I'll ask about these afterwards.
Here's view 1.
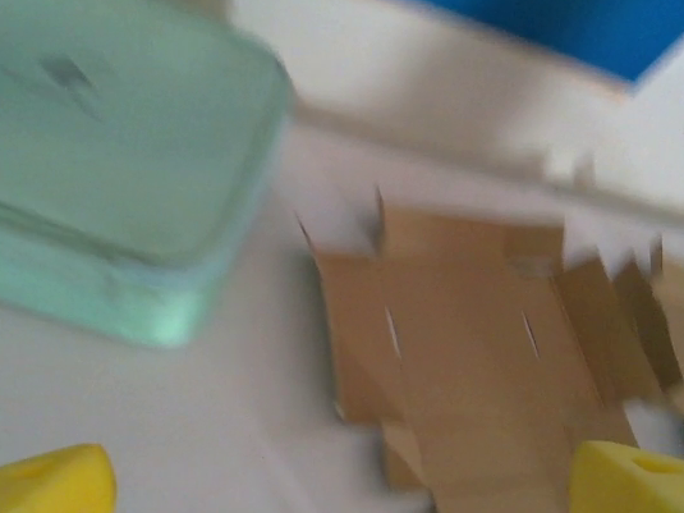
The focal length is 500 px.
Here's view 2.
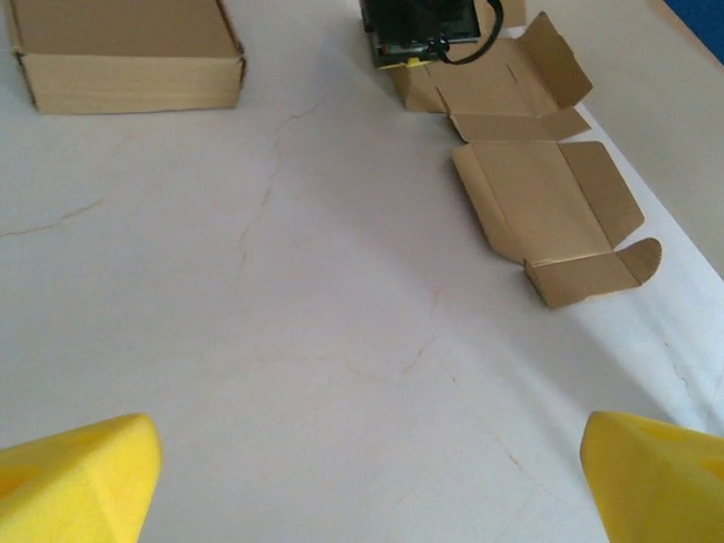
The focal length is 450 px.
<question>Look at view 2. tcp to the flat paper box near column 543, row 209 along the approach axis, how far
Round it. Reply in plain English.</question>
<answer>It's 16 inches.</answer>
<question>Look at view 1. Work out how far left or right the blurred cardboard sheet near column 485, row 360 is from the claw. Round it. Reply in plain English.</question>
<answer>5 inches right, approximately.</answer>
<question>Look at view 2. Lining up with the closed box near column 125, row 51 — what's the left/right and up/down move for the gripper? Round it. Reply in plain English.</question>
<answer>Translate 7 inches left and 3 inches up.</answer>
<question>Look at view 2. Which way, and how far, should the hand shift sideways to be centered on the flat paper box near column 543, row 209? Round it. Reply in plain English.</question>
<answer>8 inches right, roughly.</answer>
